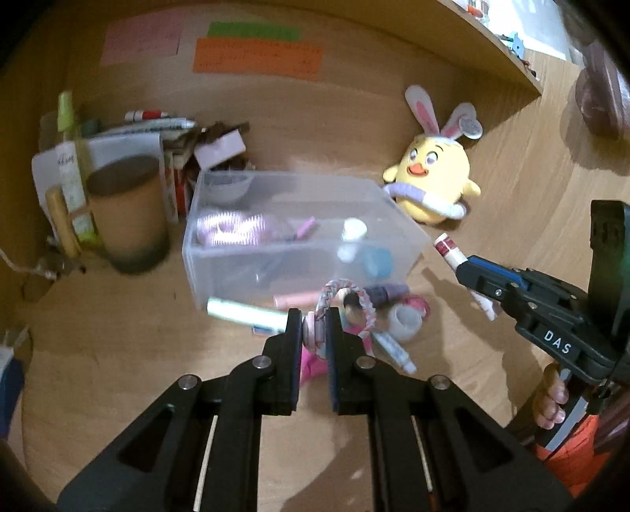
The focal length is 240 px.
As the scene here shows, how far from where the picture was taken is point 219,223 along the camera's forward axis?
0.18 metres

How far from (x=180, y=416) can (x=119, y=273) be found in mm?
263

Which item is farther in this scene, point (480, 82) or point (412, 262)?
point (480, 82)

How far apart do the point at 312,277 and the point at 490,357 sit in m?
0.25

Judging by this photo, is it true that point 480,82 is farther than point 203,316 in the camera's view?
Yes

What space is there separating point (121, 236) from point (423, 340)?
34.1 centimetres

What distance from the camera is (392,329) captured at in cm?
21.7

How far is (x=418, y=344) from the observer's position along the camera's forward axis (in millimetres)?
232

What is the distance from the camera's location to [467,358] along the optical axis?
22.1 cm

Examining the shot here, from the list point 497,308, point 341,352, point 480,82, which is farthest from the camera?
point 480,82

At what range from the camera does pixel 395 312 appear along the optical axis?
231 millimetres

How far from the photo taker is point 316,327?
12.1cm

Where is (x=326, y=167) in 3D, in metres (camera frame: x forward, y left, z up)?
(0.453, -0.023, 0.171)

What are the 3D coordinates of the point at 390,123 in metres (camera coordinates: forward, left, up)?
(0.419, -0.152, 0.267)

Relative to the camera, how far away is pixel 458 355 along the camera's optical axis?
0.735 feet

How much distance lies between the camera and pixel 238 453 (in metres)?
0.04

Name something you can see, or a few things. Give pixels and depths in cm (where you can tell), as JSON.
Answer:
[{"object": "white stick", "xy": [243, 314], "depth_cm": 20.4}, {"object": "braided pink-and-white bracelet", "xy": [345, 294]}, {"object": "clear plastic bin", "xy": [298, 237]}, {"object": "brown cup", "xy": [126, 221], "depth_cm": 18.3}, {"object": "white tape roll", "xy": [406, 323], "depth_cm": 23.0}, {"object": "yellow chick plush", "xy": [433, 184], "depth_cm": 37.2}]

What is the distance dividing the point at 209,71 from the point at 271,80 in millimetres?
103
